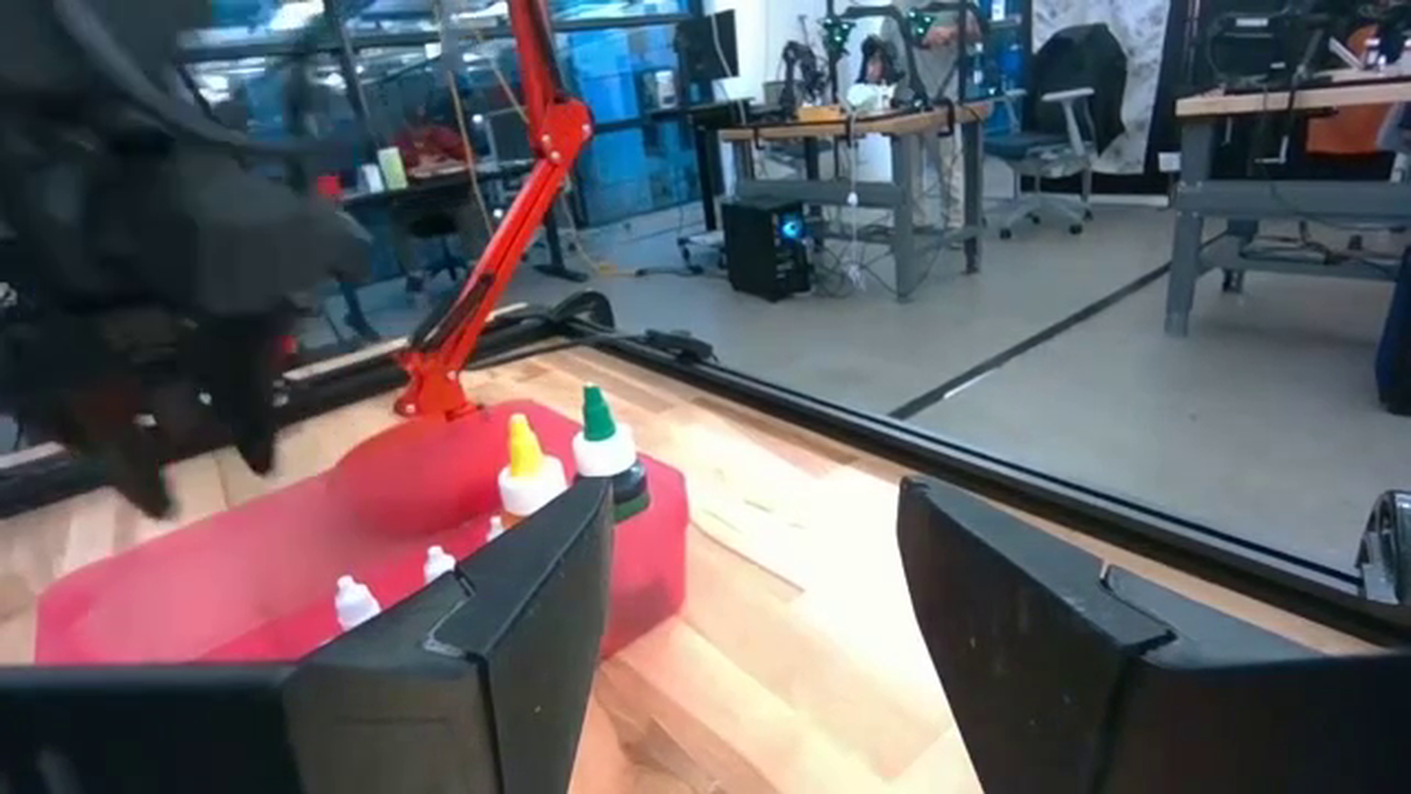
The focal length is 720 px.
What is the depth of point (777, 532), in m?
0.41
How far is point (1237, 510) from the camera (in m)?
1.62
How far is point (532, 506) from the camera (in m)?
0.30
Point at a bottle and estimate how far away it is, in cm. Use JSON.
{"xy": [605, 448], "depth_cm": 31.9}
